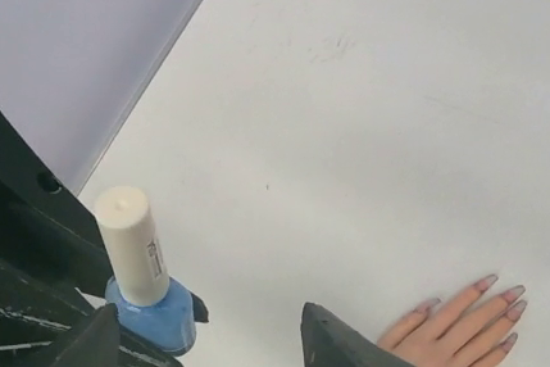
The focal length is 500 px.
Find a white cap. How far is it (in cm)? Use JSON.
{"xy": [123, 213], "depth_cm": 13.2}
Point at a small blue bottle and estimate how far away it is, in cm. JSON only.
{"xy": [154, 303], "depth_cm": 16.7}
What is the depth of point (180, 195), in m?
0.69
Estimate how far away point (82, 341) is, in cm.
11.0
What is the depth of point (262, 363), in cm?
56.5
